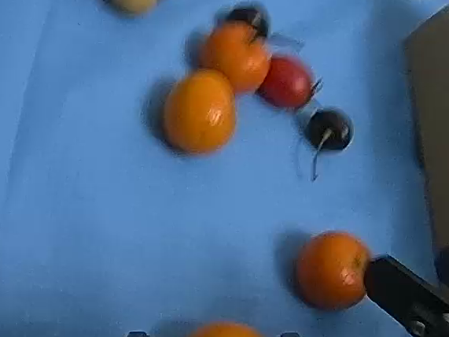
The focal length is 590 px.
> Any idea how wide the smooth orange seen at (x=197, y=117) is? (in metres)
Somewhere near 0.034 m.
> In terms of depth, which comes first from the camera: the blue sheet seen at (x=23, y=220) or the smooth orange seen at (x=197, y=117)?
The blue sheet is nearer.
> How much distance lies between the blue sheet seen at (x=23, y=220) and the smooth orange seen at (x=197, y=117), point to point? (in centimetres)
9.4 cm
